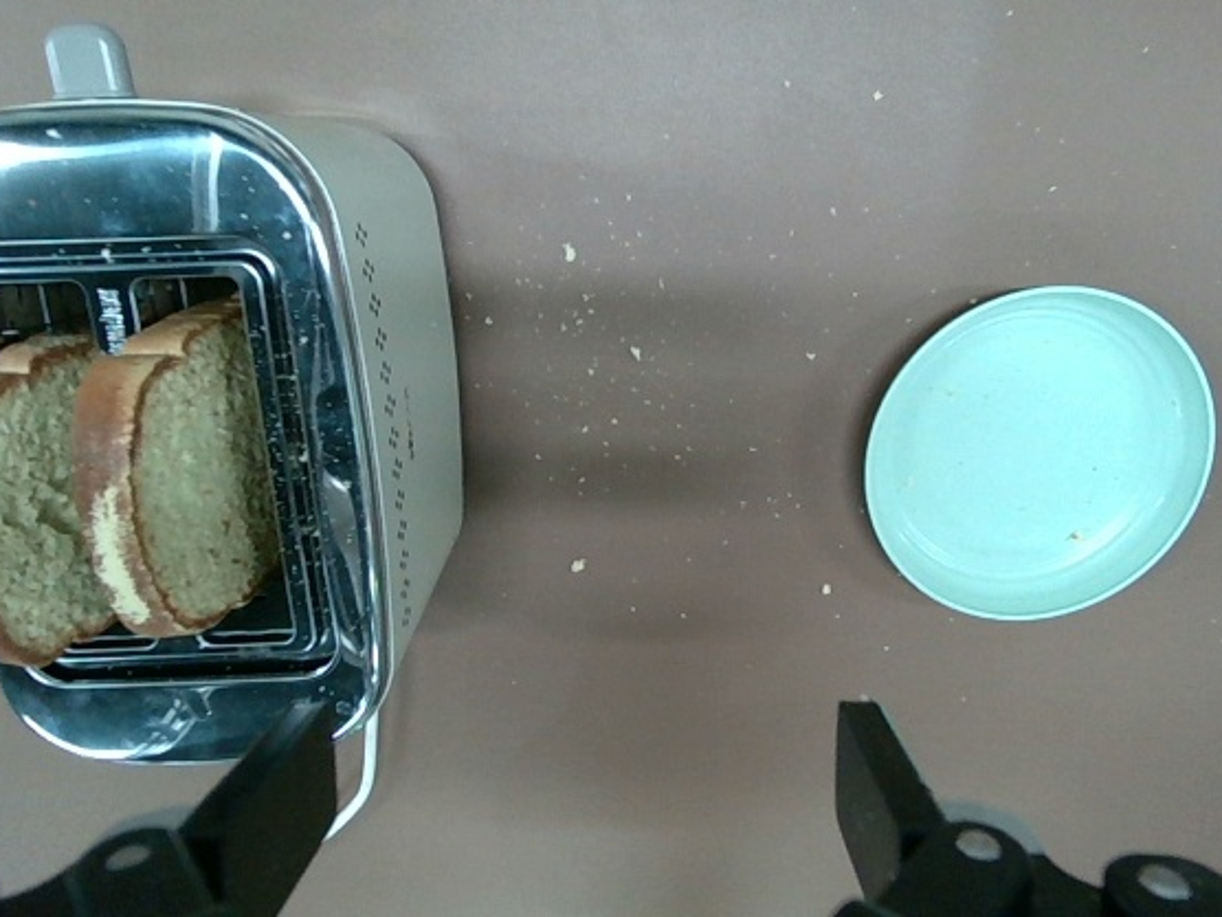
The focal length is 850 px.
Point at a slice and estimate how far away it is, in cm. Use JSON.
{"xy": [16, 592], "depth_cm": 27.2}
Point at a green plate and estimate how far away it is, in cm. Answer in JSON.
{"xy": [1042, 443], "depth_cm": 49.4}
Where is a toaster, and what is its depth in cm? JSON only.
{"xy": [100, 212], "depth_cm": 27.3}
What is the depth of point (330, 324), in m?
0.287
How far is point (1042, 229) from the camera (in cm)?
46.4
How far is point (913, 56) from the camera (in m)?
0.439
